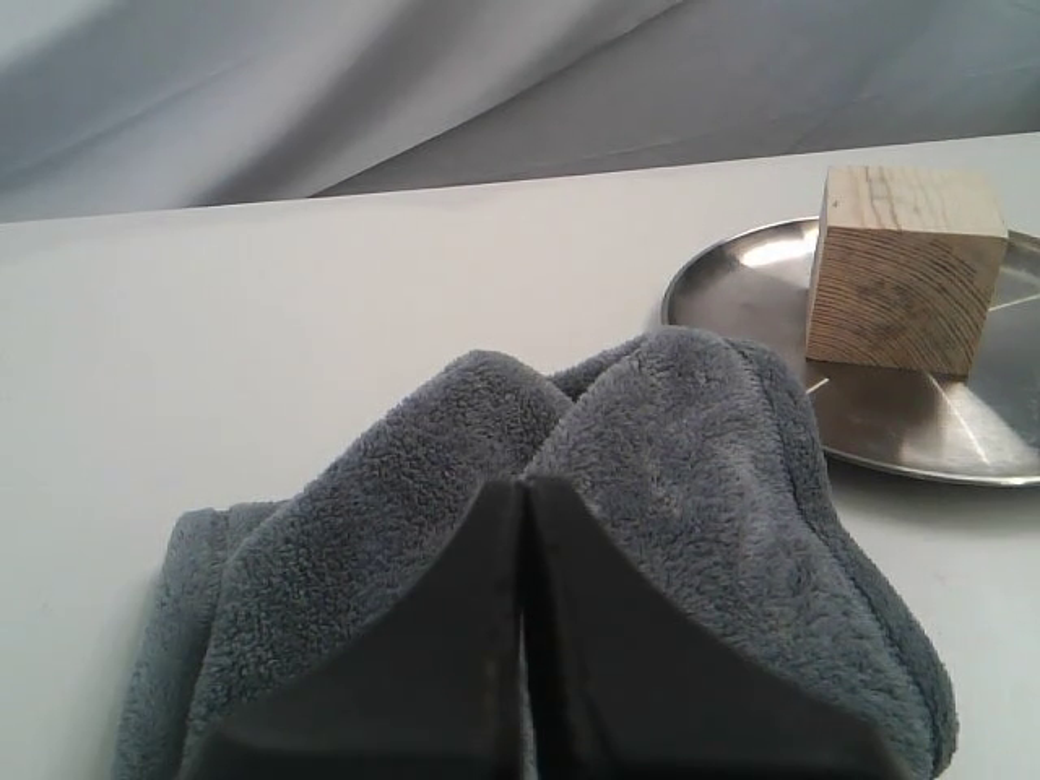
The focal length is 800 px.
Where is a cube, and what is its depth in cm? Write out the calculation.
Position in the image: (899, 268)
Opposite edges: (896, 367), (920, 170)
Apparent span = sqrt((920 - 896)**2 + (367 - 170)**2) = 198 px
Physical span ~ 10.4 cm
Depth = focal length * physical span / apparent span = 800 * 10.4 / 198 = 42.0 cm
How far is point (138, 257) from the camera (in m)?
0.63
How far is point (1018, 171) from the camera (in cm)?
61.0
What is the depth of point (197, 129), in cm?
95.9
